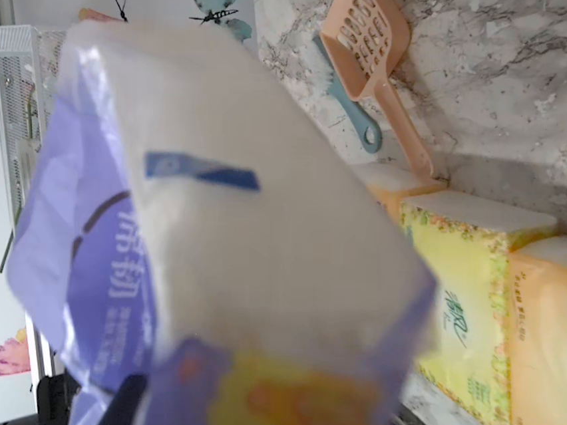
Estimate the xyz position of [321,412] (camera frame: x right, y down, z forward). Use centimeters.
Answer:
(0.4, 2.3, 6.2)

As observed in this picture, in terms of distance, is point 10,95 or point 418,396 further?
point 10,95

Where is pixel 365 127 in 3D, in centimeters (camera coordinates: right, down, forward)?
(7.9, -8.3, 46.5)

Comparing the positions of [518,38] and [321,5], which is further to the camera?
[321,5]

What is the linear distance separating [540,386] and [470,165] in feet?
0.47

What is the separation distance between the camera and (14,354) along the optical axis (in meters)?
0.69

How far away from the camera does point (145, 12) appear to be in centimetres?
68.3

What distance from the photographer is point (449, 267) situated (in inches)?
12.59

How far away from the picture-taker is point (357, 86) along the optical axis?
1.465ft

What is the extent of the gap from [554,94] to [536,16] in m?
0.04

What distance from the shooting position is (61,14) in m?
0.63

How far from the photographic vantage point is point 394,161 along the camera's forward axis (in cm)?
43.5

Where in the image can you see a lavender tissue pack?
(223, 202)

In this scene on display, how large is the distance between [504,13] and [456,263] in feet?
0.51

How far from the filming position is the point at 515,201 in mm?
330

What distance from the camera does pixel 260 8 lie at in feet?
2.14

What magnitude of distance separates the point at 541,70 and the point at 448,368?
7.46 inches
